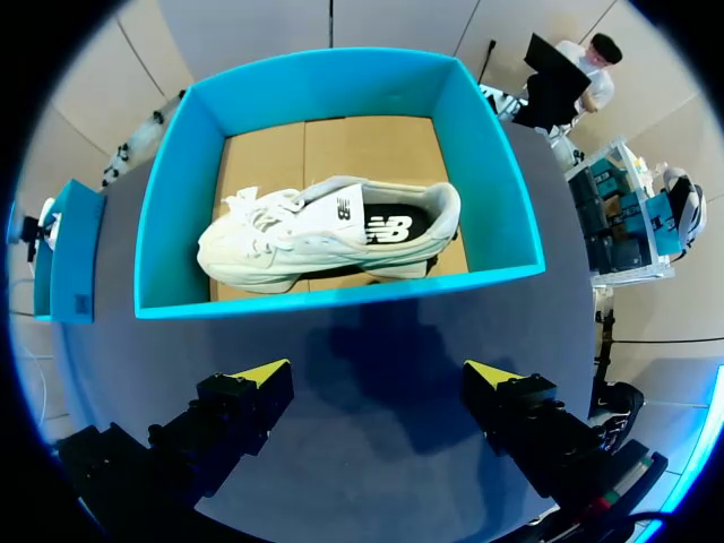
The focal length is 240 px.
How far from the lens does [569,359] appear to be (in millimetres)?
317

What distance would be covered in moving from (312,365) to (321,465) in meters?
0.16

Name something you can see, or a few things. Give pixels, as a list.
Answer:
- white lace-up sneaker [328, 233]

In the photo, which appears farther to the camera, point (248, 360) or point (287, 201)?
point (248, 360)

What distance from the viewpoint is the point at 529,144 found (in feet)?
1.23

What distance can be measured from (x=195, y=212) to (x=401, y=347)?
0.32m

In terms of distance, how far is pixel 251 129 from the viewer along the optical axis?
0.29 m

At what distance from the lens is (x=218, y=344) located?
0.858ft

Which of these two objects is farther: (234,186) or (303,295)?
(234,186)

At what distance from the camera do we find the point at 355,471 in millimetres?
258

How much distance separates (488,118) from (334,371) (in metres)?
0.35

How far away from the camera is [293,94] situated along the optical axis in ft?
0.81

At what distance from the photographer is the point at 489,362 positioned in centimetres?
29.9

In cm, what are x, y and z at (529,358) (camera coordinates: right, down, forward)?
(24.1, 12.7, 30.8)

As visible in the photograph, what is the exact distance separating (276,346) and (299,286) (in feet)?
0.27

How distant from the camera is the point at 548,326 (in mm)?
319

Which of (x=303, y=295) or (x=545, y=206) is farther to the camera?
(x=545, y=206)

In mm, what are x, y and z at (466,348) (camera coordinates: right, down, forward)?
(120, 96, 298)
